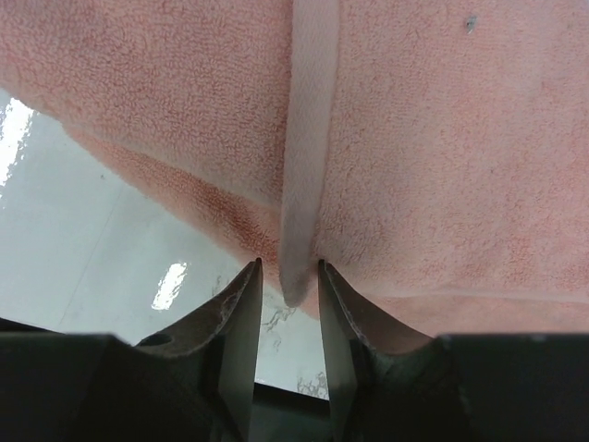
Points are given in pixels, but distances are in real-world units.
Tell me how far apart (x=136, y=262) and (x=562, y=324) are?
237 mm

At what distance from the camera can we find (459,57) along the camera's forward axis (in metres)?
0.13

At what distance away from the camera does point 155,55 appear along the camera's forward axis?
0.11m

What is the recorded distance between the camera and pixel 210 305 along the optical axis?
0.324ft

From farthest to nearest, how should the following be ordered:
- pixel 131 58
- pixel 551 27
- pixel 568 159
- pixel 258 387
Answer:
pixel 258 387, pixel 568 159, pixel 551 27, pixel 131 58

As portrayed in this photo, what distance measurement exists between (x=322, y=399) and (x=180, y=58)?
0.20 m

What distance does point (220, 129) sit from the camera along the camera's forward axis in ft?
0.38

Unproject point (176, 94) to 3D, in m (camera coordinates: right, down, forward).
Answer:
(-0.036, -0.039, 0.111)

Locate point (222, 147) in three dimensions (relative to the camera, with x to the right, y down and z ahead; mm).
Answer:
(-24, -24, 119)

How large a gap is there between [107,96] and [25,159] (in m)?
0.06

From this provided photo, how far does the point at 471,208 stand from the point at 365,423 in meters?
0.12

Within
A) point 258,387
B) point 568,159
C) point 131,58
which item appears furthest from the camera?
point 258,387

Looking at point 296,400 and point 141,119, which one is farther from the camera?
point 296,400

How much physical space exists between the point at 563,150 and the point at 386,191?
0.290ft

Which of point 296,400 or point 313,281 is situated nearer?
point 313,281

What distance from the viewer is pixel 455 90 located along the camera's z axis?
0.440ft

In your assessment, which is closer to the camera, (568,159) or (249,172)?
(249,172)

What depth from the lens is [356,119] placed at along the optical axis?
12.7 centimetres

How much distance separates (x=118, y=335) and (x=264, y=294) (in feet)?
0.24

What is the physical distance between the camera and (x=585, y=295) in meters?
0.19

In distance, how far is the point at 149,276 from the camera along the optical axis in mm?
168

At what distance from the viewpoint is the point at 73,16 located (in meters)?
0.10

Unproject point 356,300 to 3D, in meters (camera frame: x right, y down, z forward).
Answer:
(0.018, 0.023, 0.103)
